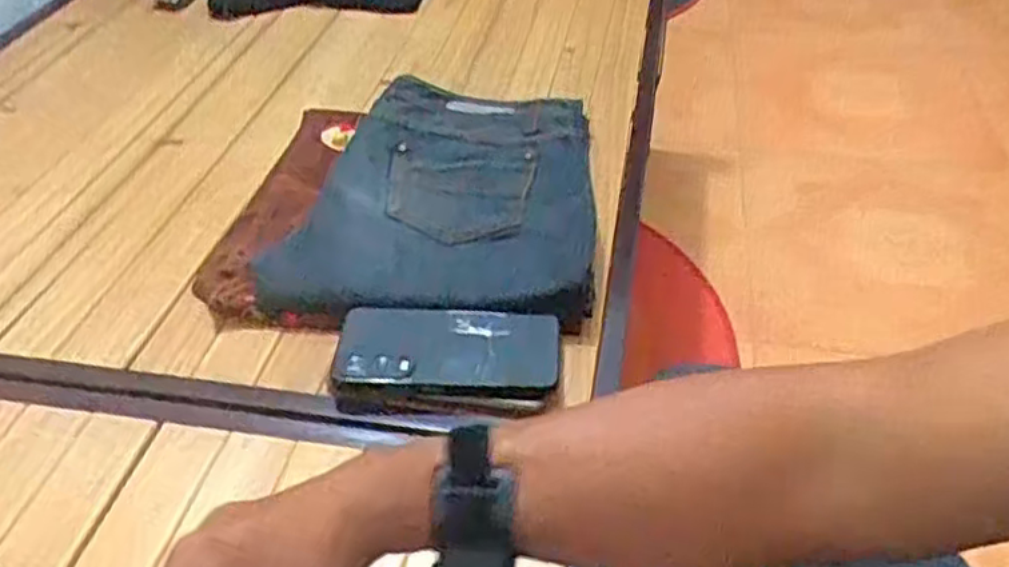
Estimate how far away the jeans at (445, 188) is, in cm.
76.4
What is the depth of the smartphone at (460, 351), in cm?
62.5
